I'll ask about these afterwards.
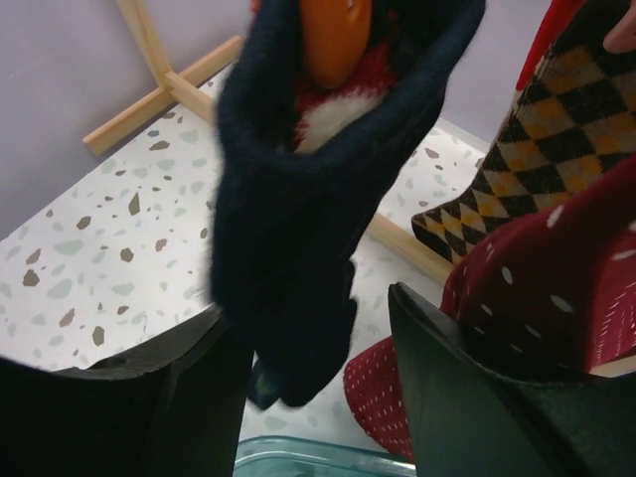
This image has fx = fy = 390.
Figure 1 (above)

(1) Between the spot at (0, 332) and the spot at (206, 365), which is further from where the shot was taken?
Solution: spot at (0, 332)
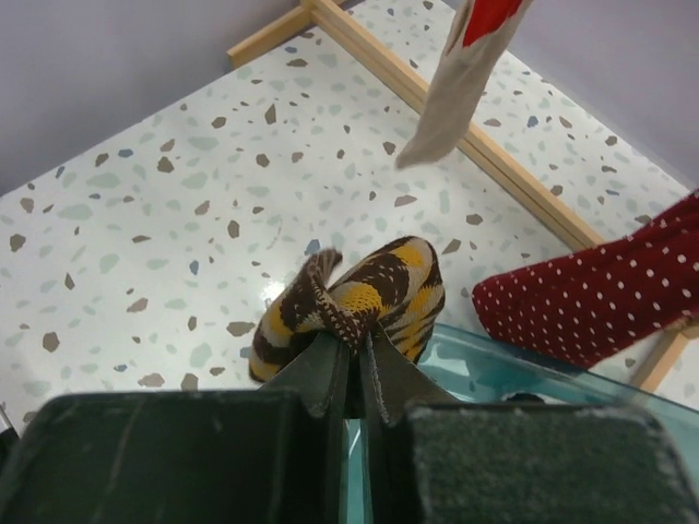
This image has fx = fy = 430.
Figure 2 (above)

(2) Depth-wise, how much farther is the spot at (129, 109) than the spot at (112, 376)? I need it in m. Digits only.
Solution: 0.130
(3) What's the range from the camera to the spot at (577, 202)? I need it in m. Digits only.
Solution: 0.499
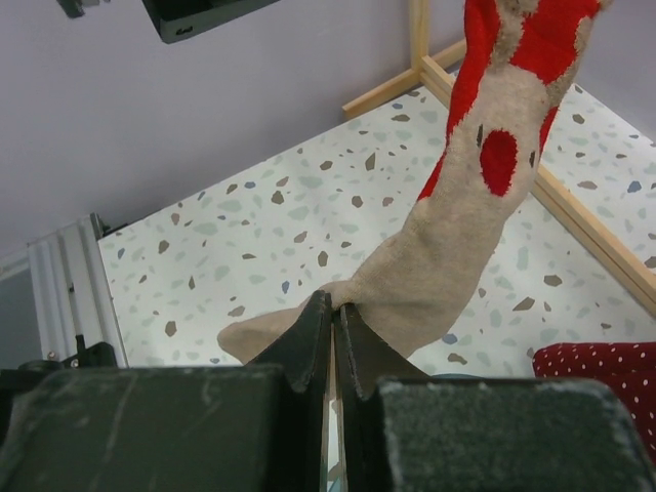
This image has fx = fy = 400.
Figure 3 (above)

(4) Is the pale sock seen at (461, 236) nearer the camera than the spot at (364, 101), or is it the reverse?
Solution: pale sock seen at (461, 236)
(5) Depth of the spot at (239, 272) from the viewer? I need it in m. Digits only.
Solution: 0.496
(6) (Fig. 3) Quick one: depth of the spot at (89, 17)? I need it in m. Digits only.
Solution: 0.389
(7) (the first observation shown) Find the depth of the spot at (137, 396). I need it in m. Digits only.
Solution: 0.056
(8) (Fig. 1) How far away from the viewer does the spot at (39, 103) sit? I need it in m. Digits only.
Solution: 0.441
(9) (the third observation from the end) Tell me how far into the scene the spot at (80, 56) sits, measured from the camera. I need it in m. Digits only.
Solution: 0.447
